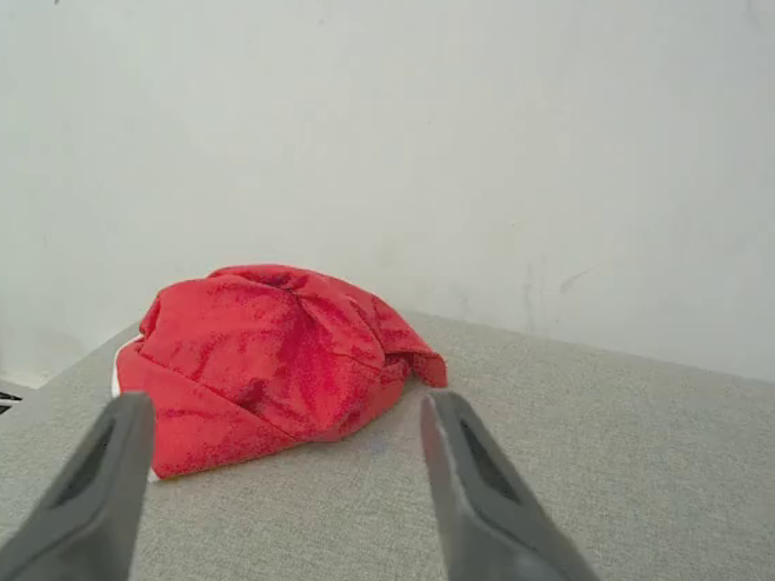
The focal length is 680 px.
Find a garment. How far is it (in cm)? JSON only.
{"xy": [266, 365], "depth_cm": 34.5}
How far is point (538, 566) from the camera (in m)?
0.073
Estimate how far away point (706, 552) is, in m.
0.293
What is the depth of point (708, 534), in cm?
30.2
